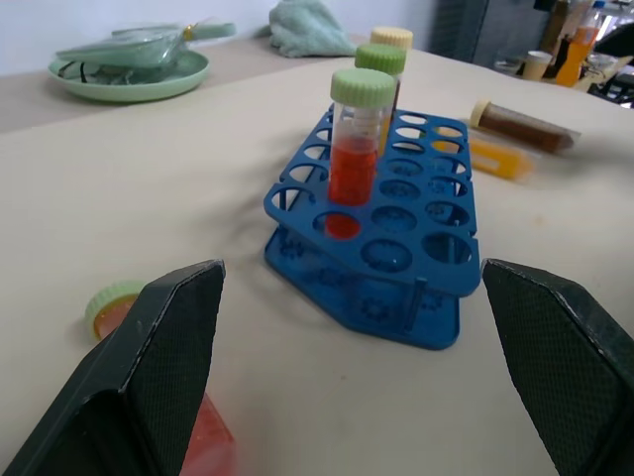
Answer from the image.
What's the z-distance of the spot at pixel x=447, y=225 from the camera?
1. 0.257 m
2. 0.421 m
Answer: 1.
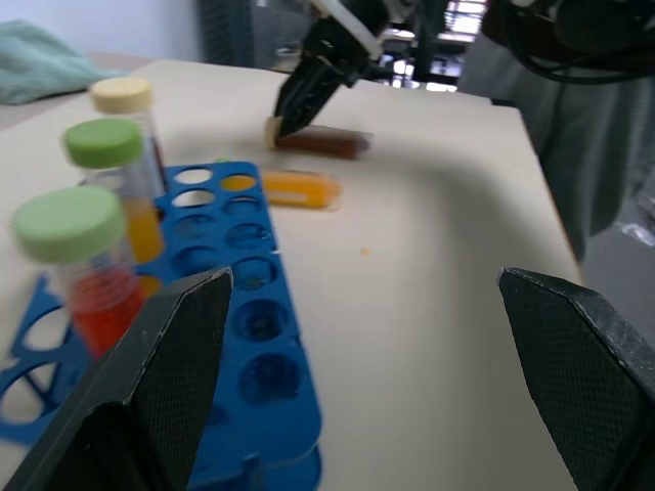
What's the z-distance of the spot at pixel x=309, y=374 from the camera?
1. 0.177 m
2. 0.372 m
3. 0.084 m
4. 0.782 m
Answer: 1.
